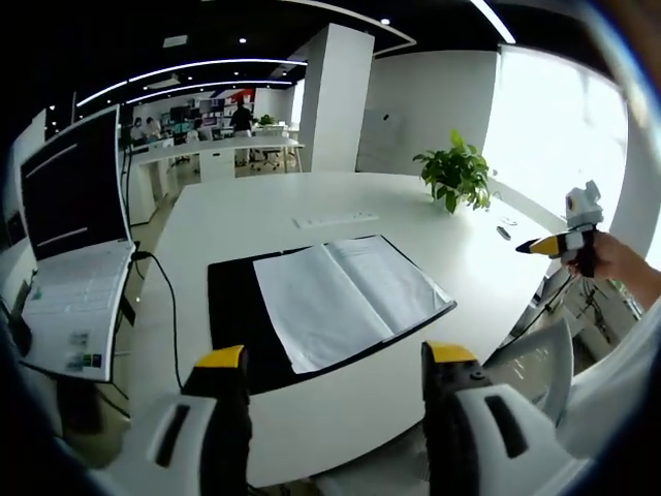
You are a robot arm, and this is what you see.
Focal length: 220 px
Could you estimate how far the folder seen at (331,300) is from the camera? Answer: ~0.408 m.
the camera and the spot at (427,136) less than 1 m apart? Answer: No.
Judging by depth only, is the spot at (303,222) nearer to the viewer than the green plant seen at (454,176)? Answer: Yes.
